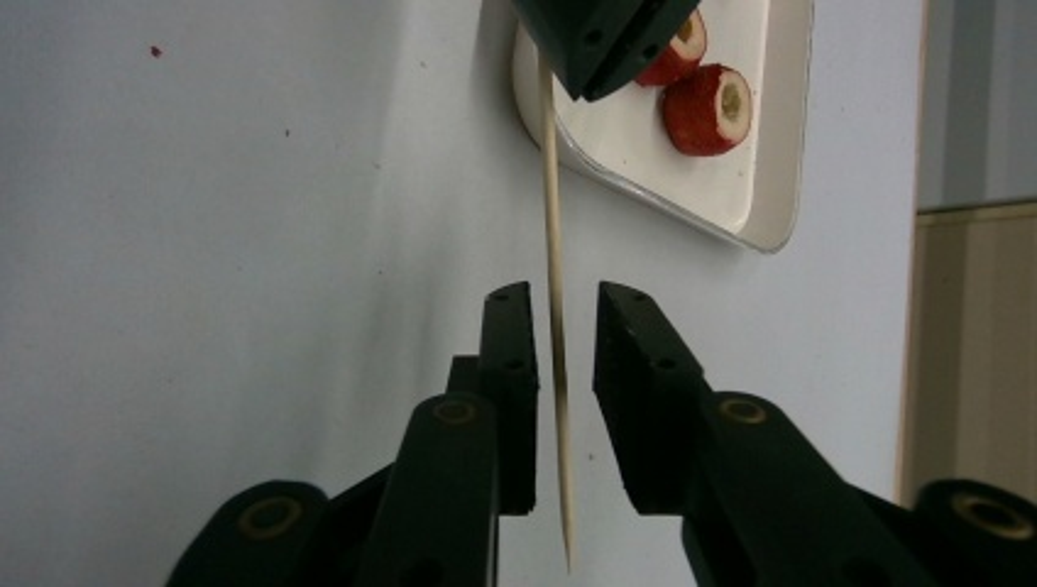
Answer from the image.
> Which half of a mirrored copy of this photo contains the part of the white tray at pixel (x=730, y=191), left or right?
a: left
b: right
a
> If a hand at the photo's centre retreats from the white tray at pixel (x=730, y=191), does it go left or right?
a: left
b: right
a
